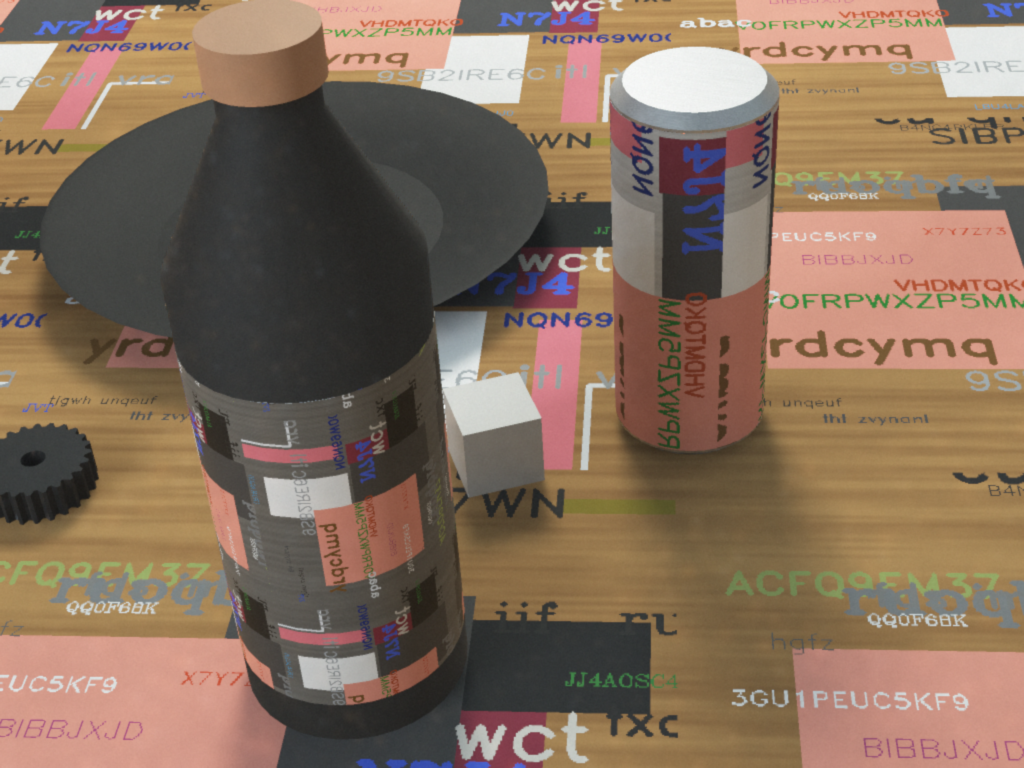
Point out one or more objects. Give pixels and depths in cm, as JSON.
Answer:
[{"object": "gear", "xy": [44, 472], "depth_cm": 55.6}, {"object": "cube", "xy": [494, 434], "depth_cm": 54.0}]

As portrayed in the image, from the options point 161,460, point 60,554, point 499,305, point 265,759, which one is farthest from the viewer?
point 499,305

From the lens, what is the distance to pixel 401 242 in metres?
0.397

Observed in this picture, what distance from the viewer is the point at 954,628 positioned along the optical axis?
49.2 cm

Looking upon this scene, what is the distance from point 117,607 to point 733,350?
0.219 meters

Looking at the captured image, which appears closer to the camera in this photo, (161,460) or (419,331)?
(419,331)

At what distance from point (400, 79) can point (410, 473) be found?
1.403ft

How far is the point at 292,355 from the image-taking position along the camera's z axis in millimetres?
386

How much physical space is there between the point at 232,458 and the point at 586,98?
418 millimetres

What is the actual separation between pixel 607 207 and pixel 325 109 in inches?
12.96

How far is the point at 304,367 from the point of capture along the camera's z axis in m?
0.389

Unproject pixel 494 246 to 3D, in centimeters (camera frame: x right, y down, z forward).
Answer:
(-0.7, -5.6, 65.1)

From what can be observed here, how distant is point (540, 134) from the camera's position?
2.486 feet

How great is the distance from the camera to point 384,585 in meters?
0.438

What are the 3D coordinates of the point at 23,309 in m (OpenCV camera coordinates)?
(-0.201, -0.031, 0.662)

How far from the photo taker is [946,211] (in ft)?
2.244

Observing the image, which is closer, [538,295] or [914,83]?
[538,295]

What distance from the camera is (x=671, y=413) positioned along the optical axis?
0.550 metres
